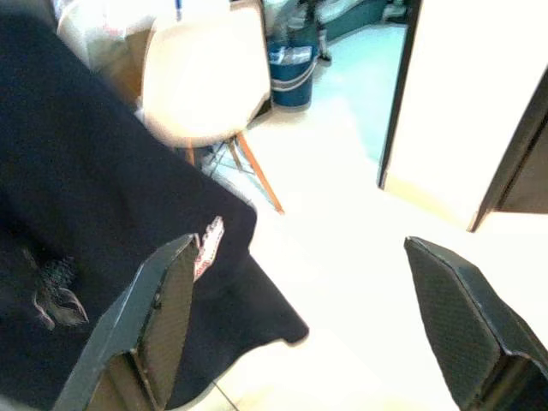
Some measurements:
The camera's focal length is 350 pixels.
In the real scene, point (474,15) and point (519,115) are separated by 273 mm, point to point.
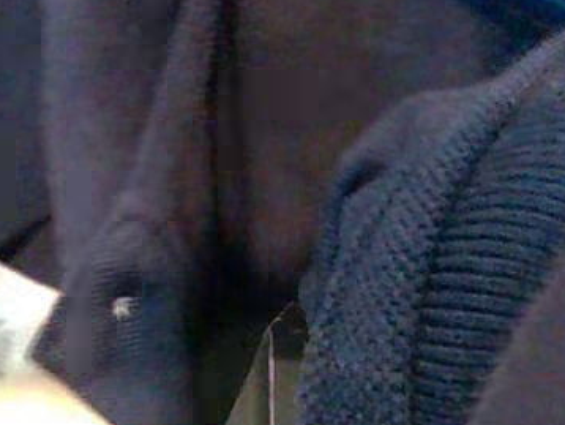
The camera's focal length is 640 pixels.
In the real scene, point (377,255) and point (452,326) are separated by 10 mm, point to point.
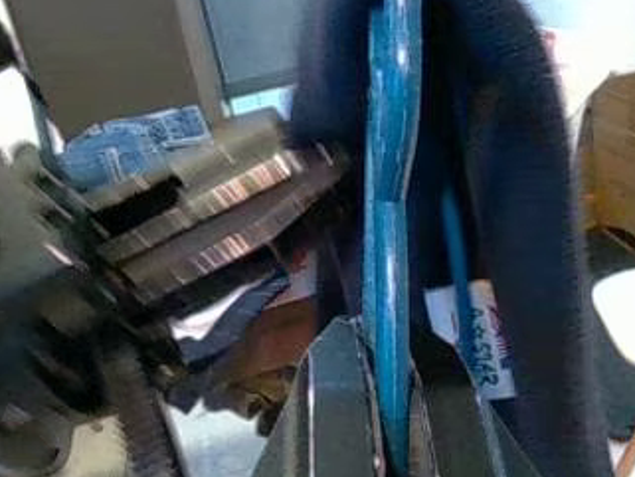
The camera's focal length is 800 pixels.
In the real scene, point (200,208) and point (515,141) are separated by 74 mm, point to point.
